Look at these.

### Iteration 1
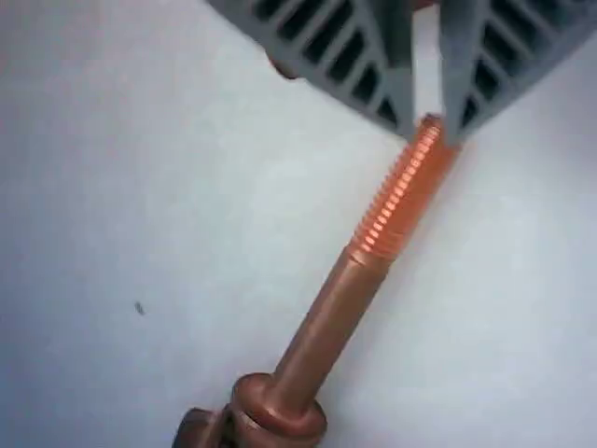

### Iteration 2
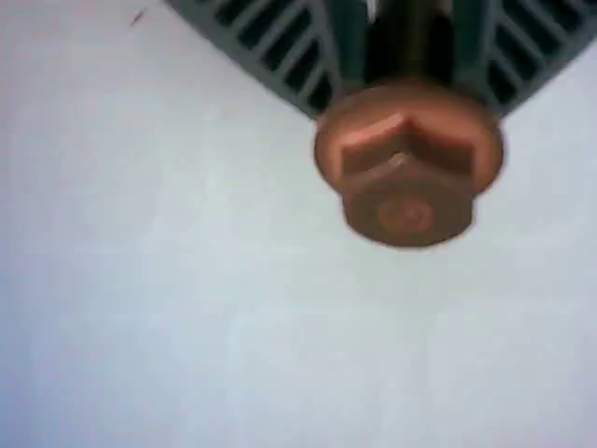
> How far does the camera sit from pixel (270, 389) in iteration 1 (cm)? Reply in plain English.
Roughly 14.3 cm.
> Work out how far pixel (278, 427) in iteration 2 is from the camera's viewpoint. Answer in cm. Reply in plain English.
28.5 cm or so.
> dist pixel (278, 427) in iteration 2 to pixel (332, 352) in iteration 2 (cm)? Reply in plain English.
Estimated: 6.1 cm.
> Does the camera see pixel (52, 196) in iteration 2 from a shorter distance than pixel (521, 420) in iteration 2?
Yep
